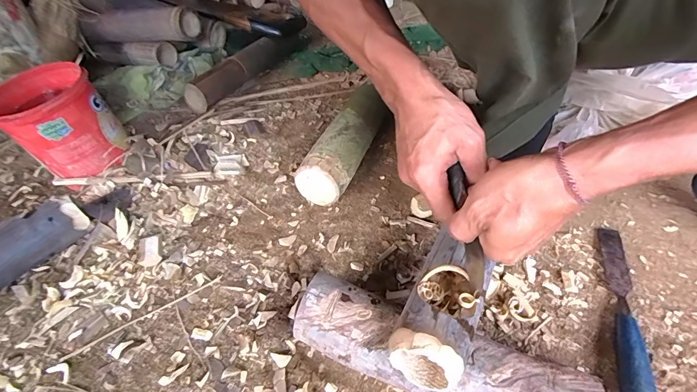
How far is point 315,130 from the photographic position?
2.145 ft

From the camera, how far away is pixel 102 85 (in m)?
0.780

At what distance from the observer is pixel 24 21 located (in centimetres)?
69.1

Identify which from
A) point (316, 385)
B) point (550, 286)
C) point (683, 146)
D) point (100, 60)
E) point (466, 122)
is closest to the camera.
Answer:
point (683, 146)

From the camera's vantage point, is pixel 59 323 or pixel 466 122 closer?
pixel 466 122

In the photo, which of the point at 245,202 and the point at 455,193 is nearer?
the point at 455,193

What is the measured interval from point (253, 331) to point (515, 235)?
302 mm

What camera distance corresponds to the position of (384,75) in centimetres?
32.4

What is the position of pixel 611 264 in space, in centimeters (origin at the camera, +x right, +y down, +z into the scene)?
(30.8, 8.0, 42.3)

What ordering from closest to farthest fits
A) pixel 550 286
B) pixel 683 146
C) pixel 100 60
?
pixel 683 146, pixel 550 286, pixel 100 60

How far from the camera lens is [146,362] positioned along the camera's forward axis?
386 mm

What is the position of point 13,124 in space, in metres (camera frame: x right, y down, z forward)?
(-0.445, -0.094, 0.472)

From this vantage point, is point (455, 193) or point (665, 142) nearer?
point (665, 142)

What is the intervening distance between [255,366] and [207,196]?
286mm

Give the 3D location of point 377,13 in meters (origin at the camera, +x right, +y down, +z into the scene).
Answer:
(0.026, -0.162, 0.324)

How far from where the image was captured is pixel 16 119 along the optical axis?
0.465 m

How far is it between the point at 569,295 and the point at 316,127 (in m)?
0.464

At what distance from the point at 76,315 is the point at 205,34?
0.644m

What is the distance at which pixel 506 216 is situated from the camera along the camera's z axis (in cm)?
24.6

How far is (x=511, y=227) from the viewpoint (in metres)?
0.246

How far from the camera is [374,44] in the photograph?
31.8 cm

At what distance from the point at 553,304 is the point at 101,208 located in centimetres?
59.6

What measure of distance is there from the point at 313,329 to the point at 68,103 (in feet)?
1.540
